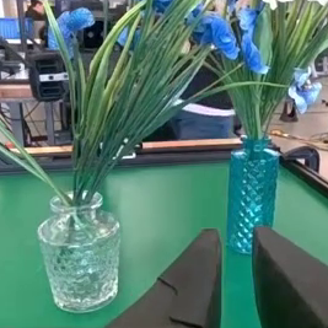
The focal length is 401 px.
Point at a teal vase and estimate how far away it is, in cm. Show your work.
Position in the image: (252, 195)
Edge pixels: (248, 255), (256, 140)
Size in pixels = √((256 - 248)² + (255 - 140)²) = 115 px
Physical size ≈ 13.0 cm
Depth = focal length · physical size / size in pixels = 401 · 13.0 / 115 = 45.3 cm
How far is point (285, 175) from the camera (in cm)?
70.9
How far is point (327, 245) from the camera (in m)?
0.476
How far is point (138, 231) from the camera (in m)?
0.506
